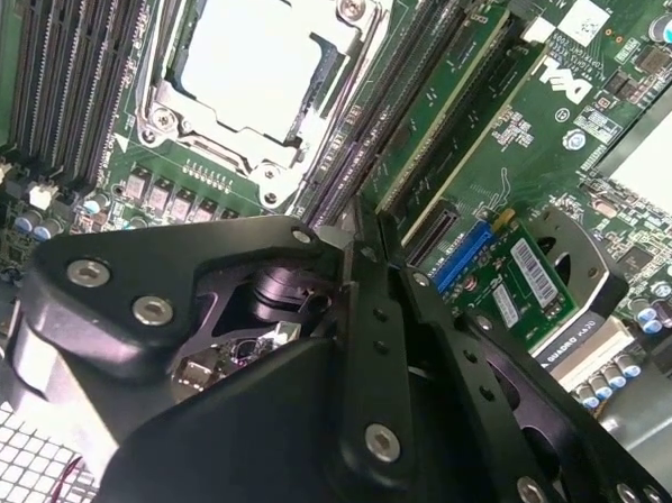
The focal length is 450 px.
range to the point at (292, 162) (cm): 18
sensor-to-point at (292, 465) distance (cm): 6
depth separation the point at (508, 481) to the point at (348, 255) (cm): 6
the point at (455, 325) distance to camera (cm): 12
point-to-point distance the point at (292, 465)–the point at (196, 98) (cm): 15
distance from camera to the point at (196, 98) (cm): 17
